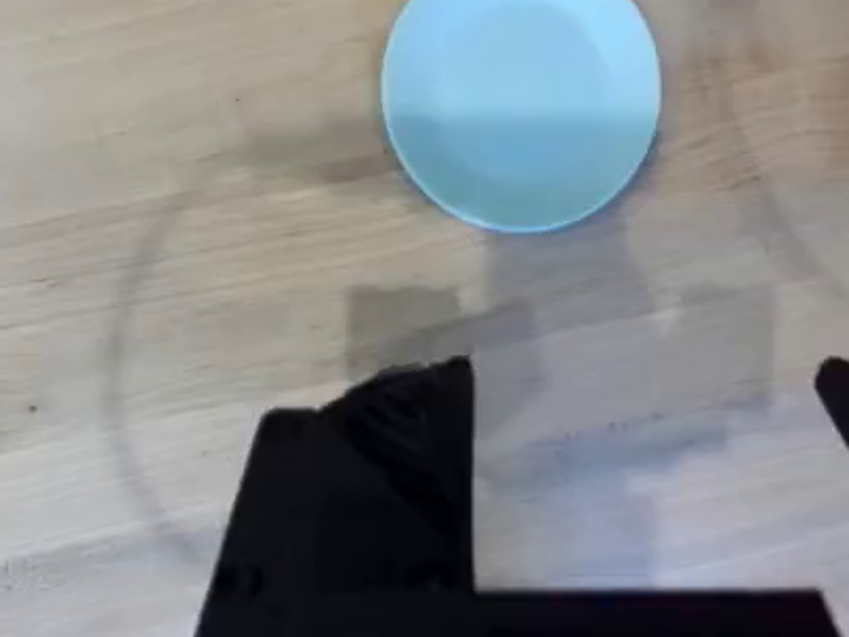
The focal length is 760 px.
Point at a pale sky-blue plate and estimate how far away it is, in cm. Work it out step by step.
Pixel: (518, 68)
Opposite edges: (383, 88), (658, 88)
Size in pixels = 658 - 383 = 275 px
Physical size ~ 11.3 cm
Distance = focal length * physical size / size in pixels = 760 * 11.3 / 275 = 31.2 cm
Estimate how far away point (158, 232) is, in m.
0.320
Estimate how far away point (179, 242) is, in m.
0.321
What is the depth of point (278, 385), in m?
0.332
